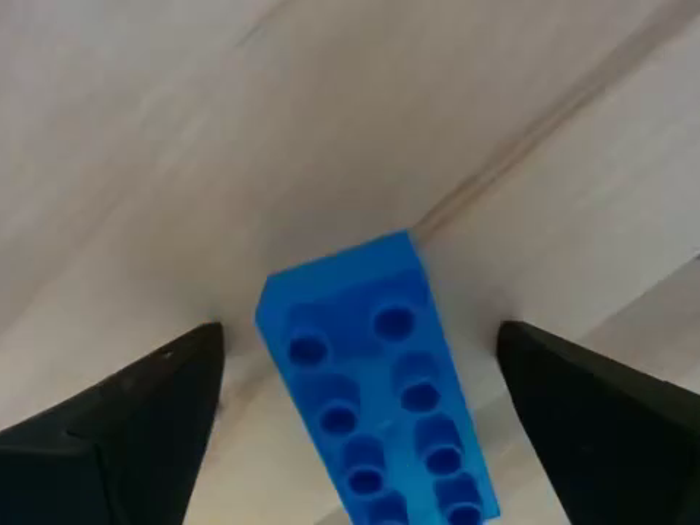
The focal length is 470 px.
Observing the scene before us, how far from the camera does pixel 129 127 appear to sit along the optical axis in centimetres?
8.9

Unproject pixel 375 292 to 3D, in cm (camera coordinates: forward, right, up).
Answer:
(8.5, 0.4, -0.5)

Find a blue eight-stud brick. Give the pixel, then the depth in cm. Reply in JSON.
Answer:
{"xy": [375, 394], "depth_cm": 9.1}

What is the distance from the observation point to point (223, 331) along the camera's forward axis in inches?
4.14

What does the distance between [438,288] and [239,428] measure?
0.061m

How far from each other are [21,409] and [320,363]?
0.273 ft

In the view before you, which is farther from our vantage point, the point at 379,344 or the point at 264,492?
the point at 264,492

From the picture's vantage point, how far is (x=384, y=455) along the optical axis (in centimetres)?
9.7

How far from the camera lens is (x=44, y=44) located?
8.3 centimetres

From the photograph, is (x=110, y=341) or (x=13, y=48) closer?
(x=13, y=48)

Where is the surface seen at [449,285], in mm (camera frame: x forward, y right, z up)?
(106, 22, -5)

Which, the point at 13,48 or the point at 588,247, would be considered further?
the point at 588,247

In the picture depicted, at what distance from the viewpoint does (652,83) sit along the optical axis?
0.093 meters

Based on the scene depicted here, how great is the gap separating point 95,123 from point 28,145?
15mm

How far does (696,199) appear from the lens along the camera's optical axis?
102mm

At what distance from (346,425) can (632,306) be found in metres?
0.071

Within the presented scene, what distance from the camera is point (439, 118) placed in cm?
9.3

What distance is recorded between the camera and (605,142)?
96 mm
